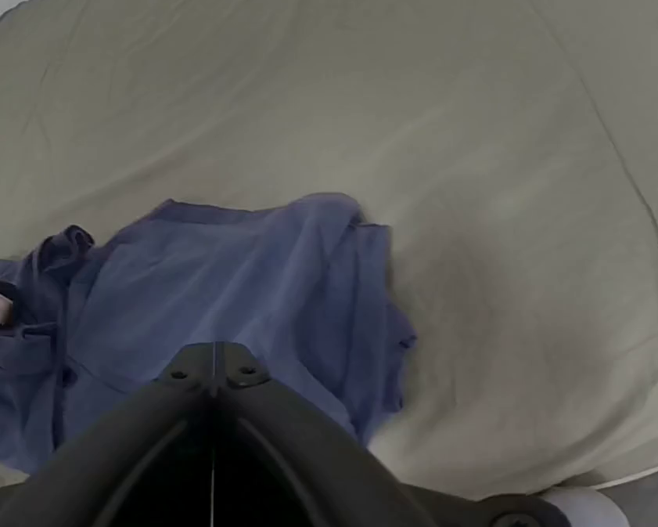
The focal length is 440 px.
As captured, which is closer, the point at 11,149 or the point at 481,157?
the point at 481,157

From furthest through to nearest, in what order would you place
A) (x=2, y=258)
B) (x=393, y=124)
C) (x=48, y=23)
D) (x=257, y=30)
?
1. (x=48, y=23)
2. (x=257, y=30)
3. (x=2, y=258)
4. (x=393, y=124)

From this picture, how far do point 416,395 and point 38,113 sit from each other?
56.4 centimetres

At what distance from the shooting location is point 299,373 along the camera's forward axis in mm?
220

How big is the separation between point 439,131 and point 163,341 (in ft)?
0.776

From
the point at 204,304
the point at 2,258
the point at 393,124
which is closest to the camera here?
the point at 204,304

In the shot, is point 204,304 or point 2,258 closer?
point 204,304

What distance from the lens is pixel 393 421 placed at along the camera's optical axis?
0.235 metres

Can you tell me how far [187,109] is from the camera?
395 mm

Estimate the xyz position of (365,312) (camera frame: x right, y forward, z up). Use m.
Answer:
(0.020, 0.243, -0.027)

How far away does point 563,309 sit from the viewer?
235 millimetres

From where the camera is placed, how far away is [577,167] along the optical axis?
267 millimetres

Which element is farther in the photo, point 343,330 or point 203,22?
point 203,22

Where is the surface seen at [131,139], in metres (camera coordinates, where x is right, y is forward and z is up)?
(-0.193, 0.395, 0.119)

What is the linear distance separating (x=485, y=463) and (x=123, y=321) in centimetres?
23.5

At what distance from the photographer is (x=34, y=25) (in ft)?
2.342

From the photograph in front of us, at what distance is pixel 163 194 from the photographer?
349 mm

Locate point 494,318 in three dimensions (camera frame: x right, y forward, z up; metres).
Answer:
(0.093, 0.245, -0.033)

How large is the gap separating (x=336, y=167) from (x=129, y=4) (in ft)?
1.756

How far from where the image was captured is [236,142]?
14.02 inches

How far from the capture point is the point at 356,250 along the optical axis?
262 millimetres

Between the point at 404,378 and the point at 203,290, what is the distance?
13.3 cm

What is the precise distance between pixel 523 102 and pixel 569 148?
5.3 centimetres
